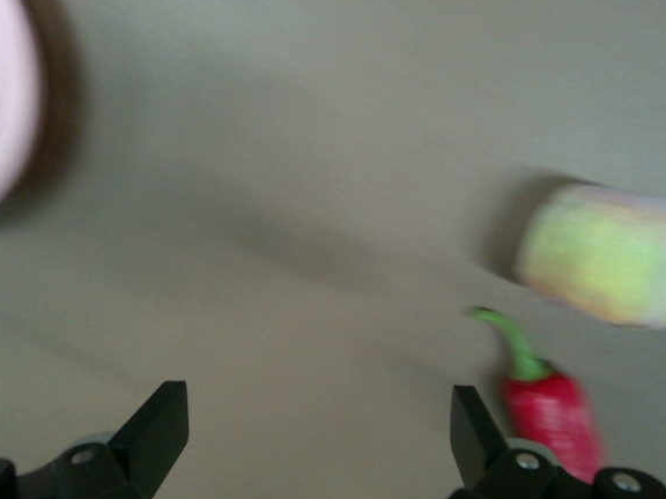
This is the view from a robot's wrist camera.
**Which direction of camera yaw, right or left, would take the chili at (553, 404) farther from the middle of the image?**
left

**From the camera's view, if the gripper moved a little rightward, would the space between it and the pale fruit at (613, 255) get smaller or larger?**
smaller

